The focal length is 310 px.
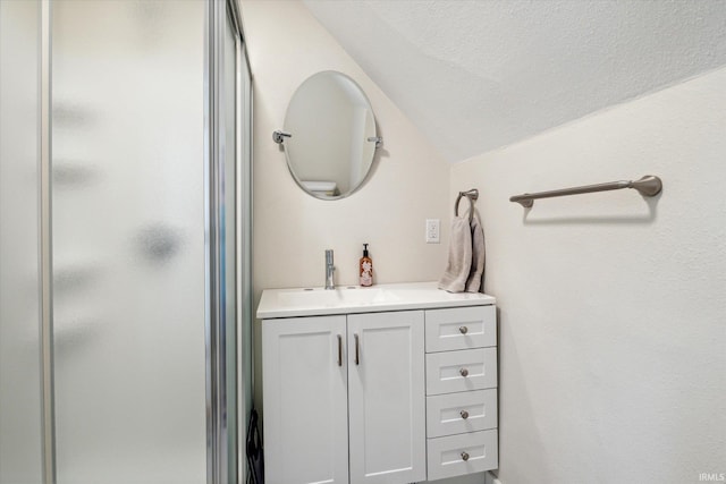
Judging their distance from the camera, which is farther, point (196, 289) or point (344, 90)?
point (344, 90)

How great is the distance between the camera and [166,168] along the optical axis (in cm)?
67

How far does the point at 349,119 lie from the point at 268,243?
0.75 meters

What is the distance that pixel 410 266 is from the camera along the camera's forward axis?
1.67 meters

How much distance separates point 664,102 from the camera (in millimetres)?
715

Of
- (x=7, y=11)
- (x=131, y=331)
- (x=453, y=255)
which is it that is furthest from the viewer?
(x=453, y=255)

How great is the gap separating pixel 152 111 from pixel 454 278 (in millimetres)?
1256

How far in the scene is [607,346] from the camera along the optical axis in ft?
2.82

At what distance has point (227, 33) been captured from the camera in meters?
0.94

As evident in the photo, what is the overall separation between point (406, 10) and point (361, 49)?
1.41 feet

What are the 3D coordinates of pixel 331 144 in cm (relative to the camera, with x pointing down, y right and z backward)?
(-49, -16, -158)

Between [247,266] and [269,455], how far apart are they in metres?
0.71

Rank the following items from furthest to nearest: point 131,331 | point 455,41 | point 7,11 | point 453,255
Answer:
1. point 453,255
2. point 455,41
3. point 131,331
4. point 7,11

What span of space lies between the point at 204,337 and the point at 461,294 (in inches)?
40.4

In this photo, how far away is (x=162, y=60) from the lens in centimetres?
67

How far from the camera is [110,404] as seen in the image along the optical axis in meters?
0.60

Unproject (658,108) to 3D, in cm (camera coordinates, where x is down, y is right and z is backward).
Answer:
(-31, 68, -73)

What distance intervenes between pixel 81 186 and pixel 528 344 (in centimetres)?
133

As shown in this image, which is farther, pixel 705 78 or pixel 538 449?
pixel 538 449

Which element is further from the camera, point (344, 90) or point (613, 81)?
point (344, 90)

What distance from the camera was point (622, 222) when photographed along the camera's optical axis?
2.65ft

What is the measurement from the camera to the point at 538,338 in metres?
1.10

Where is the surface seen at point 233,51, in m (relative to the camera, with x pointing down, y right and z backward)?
(-0.66, -0.45, -1.09)
